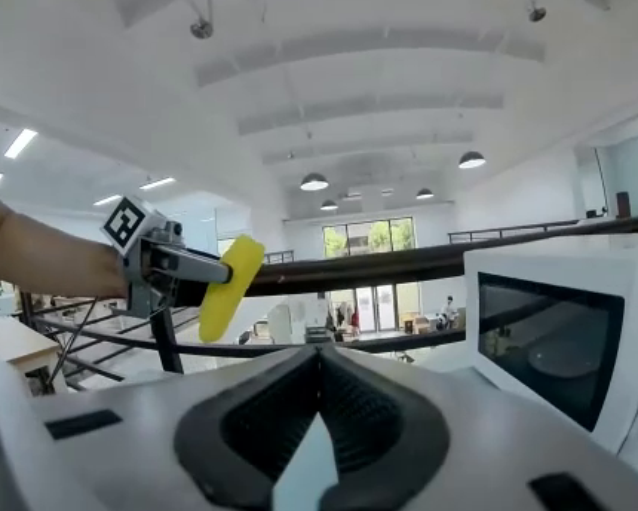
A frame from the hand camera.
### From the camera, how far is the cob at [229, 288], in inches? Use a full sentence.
The distance from the camera to the cob at [229, 288] is 11.1 in.

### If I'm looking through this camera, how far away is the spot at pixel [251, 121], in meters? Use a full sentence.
The spot at pixel [251, 121] has a depth from the camera of 3.918 m.

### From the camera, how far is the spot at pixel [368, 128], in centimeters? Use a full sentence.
Measured from the camera, the spot at pixel [368, 128] is 438.2 cm away.

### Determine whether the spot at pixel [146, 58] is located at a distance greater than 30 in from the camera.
yes

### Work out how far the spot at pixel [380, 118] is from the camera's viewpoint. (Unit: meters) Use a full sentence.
From the viewpoint of this photo, the spot at pixel [380, 118] is 3.998 m away.

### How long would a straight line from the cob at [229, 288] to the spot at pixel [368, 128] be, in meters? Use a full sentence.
In the real scene, the cob at [229, 288] and the spot at pixel [368, 128] are separated by 5.119 m, point to point.

